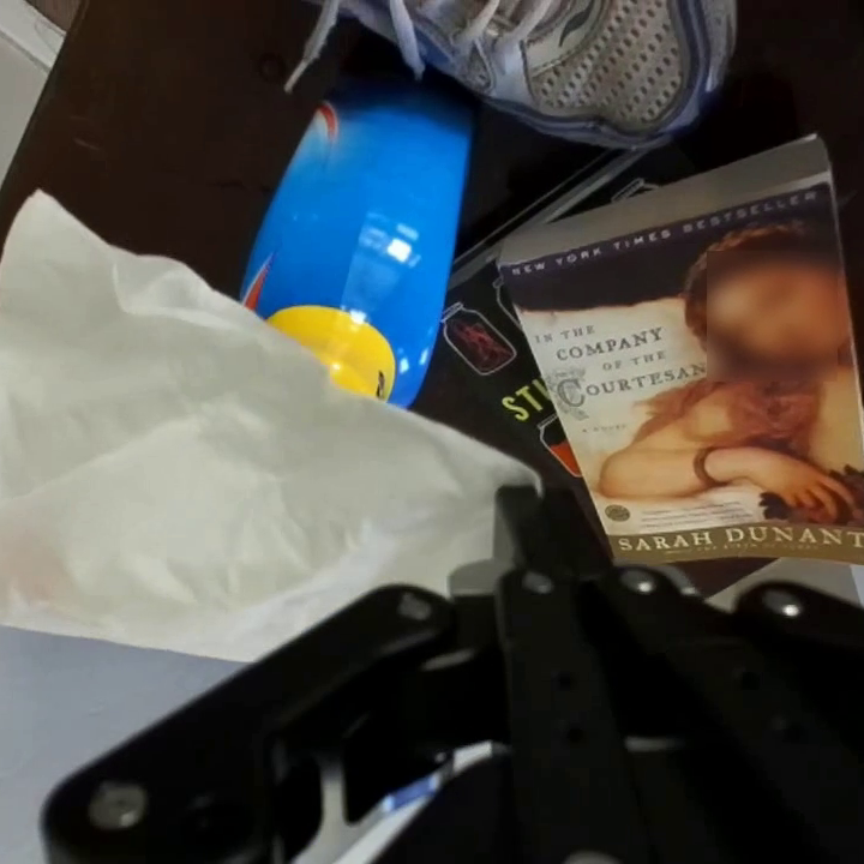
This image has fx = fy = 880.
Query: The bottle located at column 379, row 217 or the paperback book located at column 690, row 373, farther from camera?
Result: The paperback book is more distant.
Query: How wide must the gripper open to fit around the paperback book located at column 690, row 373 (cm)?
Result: Roughly 13.1 cm.
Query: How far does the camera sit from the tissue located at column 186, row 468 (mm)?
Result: The tissue located at column 186, row 468 sits about 197 mm away.
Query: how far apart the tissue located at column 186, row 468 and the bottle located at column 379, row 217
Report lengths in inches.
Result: It's about 5.7 in.
